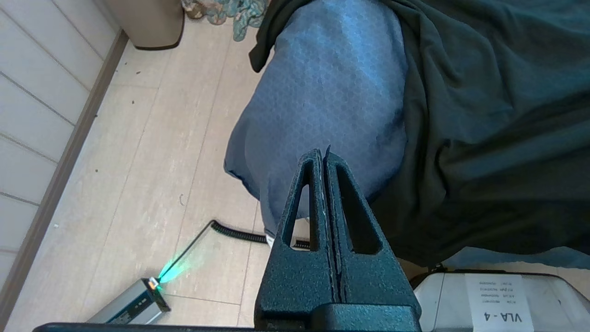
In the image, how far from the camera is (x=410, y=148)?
0.827ft

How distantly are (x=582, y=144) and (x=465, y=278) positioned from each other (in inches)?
14.41

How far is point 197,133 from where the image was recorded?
41.14 inches

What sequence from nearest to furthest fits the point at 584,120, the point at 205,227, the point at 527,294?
the point at 584,120 < the point at 527,294 < the point at 205,227

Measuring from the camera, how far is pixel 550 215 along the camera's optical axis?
10.55 inches

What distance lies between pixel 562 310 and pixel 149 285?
3.000 feet

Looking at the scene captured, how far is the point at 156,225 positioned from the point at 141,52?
76.4cm

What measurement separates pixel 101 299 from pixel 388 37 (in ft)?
3.271

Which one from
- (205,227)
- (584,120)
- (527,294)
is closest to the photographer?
(584,120)

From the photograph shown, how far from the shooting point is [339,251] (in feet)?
0.272

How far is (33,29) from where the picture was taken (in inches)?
34.83

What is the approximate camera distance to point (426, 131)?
0.251m

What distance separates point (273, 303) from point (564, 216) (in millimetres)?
321

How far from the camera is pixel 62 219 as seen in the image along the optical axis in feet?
3.201

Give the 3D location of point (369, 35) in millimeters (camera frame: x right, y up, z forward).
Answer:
(78, 139, 308)

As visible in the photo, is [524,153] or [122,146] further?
[122,146]

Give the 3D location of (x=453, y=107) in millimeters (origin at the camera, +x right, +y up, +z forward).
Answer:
(132, 52, 246)

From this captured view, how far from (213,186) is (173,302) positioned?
350mm

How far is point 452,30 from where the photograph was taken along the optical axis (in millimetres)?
284

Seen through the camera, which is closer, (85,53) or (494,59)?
(494,59)

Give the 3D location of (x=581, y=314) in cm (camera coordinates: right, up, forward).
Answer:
(46.7, -23.4, 48.2)

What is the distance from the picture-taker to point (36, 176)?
0.959 metres

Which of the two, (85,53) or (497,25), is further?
(85,53)
